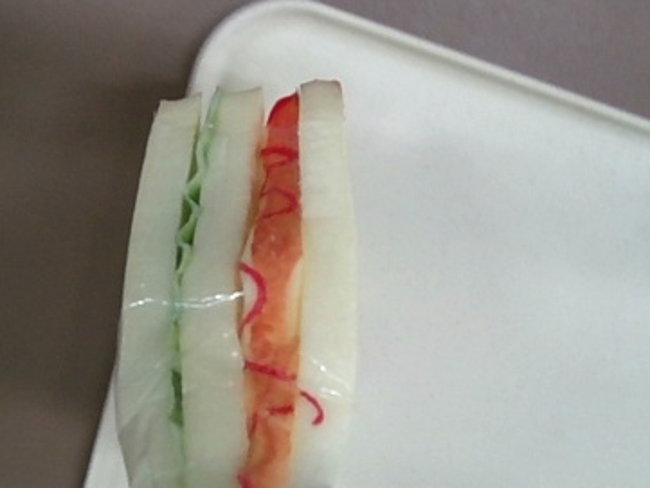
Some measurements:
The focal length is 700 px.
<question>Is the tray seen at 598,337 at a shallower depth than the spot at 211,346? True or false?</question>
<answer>False.</answer>
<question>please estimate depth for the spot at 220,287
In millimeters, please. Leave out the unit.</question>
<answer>148</answer>
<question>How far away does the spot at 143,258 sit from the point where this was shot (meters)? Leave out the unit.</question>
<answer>0.16</answer>
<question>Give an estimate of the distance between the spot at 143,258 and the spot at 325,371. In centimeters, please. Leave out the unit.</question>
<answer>5</answer>
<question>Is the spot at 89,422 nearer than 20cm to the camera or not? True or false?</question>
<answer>False.</answer>
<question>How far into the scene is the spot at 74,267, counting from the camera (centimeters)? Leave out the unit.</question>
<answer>27</answer>
